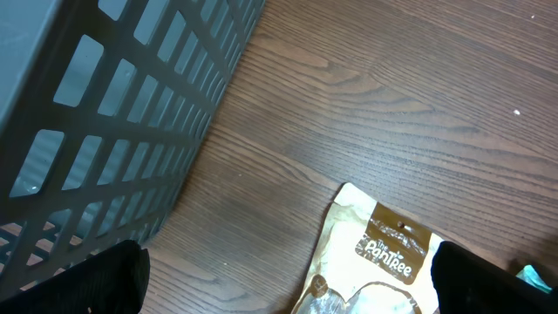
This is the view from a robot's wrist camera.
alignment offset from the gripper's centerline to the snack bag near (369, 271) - 9.5 cm to the right, 17.0 cm down
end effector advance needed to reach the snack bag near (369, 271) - 14.7 cm
